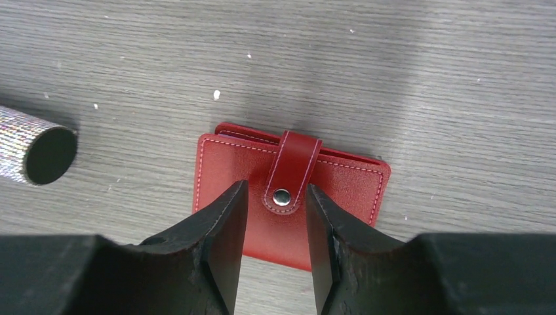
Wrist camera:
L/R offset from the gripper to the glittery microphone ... 0.13 m to the left
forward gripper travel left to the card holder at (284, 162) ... 0.01 m
